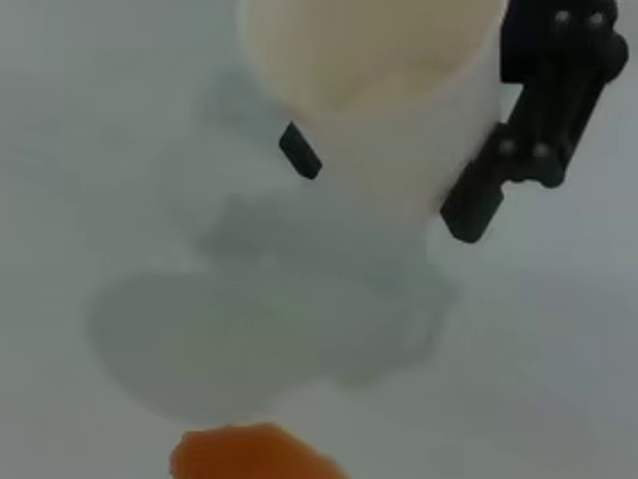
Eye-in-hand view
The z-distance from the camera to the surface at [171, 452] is 16.6 in.
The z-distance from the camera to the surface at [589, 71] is 16.4 in.
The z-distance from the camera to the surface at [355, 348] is 18.6 in.
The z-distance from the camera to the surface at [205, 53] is 24.3 in.
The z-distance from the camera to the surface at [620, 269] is 20.9 in.
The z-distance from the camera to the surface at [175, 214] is 20.4 in.
